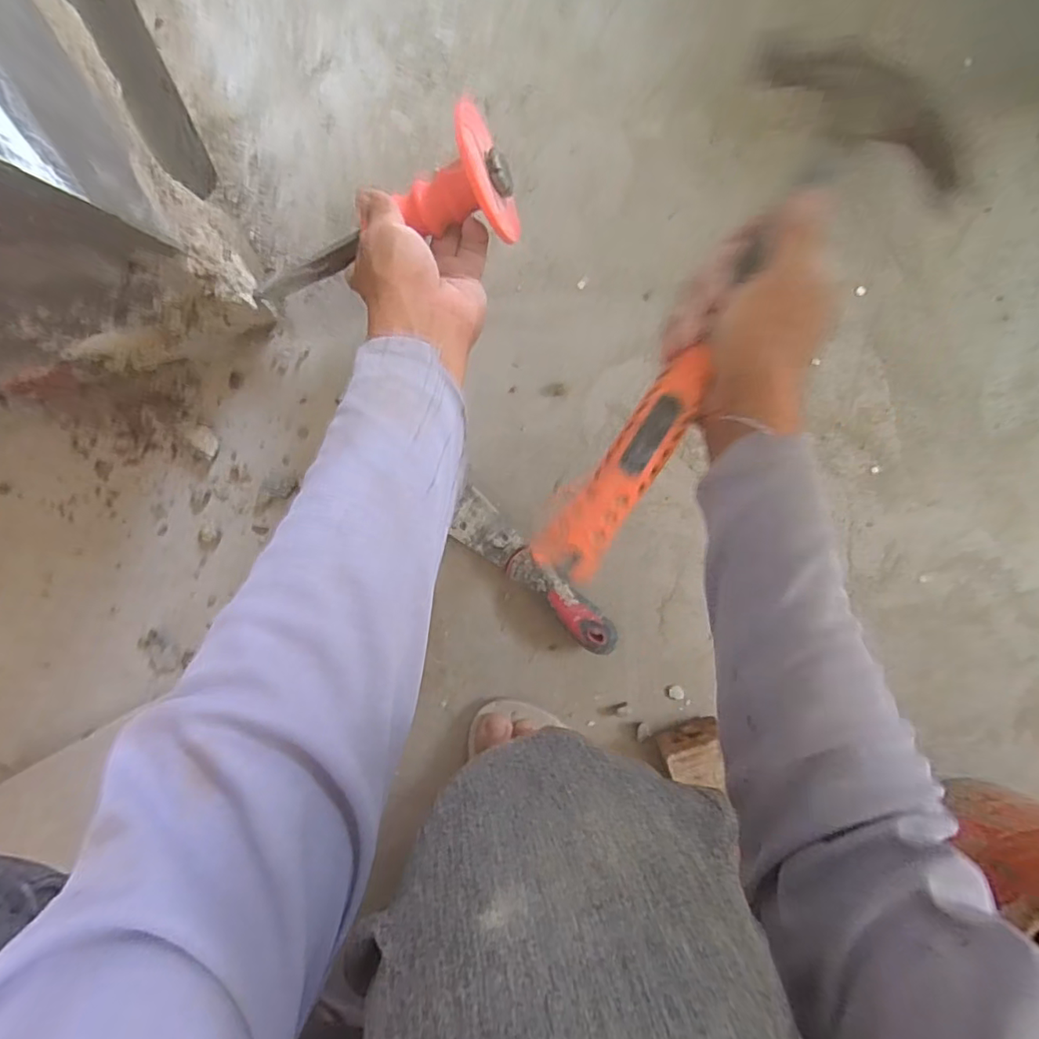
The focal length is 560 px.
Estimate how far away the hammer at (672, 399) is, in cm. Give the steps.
Edge pixels: (944, 111), (530, 549)
Physical span across the line of sight ≈ 31.3 cm
Apparent span = sqrt((944 - 530)^2 + (549 - 111)^2) = 603 px
Distance = focal length * physical span / apparent span = 560 * 31.3 / 603 = 29.1 cm
